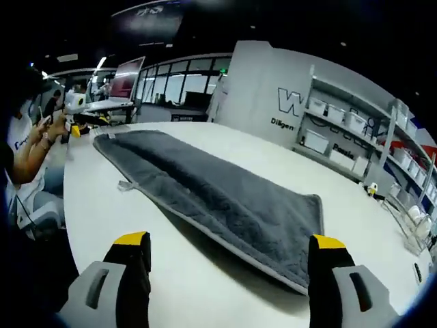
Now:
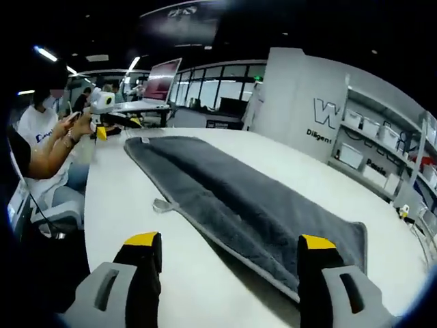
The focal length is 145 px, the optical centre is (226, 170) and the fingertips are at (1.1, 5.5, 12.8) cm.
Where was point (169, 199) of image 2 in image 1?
[131, 181]
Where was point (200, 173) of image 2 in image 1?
[157, 157]
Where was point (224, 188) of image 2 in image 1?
[178, 169]
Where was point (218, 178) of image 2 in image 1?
[172, 160]
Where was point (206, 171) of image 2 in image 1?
[162, 156]
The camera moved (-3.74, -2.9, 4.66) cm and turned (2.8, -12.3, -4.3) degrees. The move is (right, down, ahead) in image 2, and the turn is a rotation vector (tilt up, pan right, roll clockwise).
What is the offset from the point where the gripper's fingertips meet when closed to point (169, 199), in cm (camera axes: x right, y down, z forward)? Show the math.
In image 1: (131, 181)
Lens distortion: too large to triangulate
Estimated depth ~ 23.3 cm
Right of the camera ~ -9.8 cm
Down from the camera ~ 5.1 cm
From the fingertips = (right, down, depth) - fingertips = (-9.8, 5.1, 23.3) - (1.1, 5.5, 12.8) = (-10.9, -0.4, 10.5) cm
Would the fingertips close on that exact spot? no
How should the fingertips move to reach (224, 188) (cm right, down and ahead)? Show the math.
In image 1: (178, 169)
Lens distortion: too large to triangulate
Estimated depth ~ 27.7 cm
Right of the camera = (x - centre x) * depth / focal length = (224 - 226) * 27.7 / 145 = -0.4 cm
Down from the camera = (y - centre y) * depth / focal length = (188 - 170) * 27.7 / 145 = 3.4 cm
From the fingertips = (right, down, depth) - fingertips = (-0.4, 3.4, 27.7) - (1.1, 5.5, 12.8) = (-1.5, -2.1, 14.9) cm
Would the fingertips close on that exact spot? no
